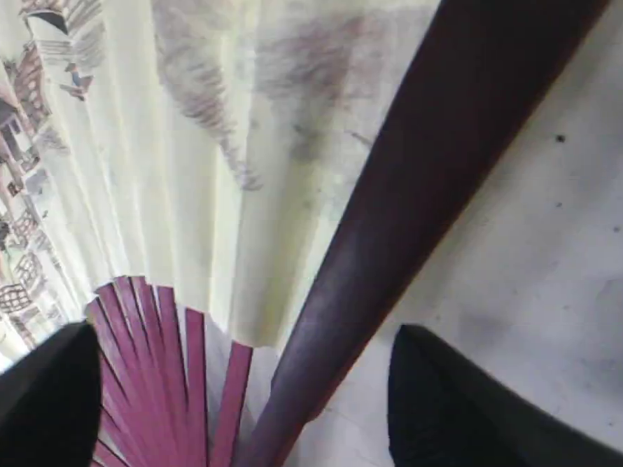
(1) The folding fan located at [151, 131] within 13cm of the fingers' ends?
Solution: Yes
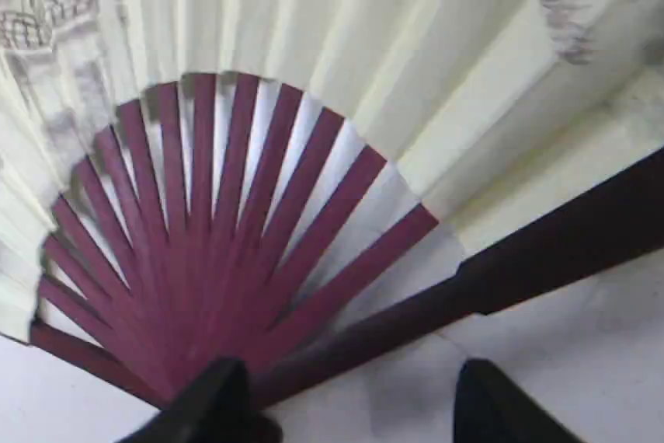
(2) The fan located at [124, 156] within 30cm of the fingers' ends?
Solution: Yes
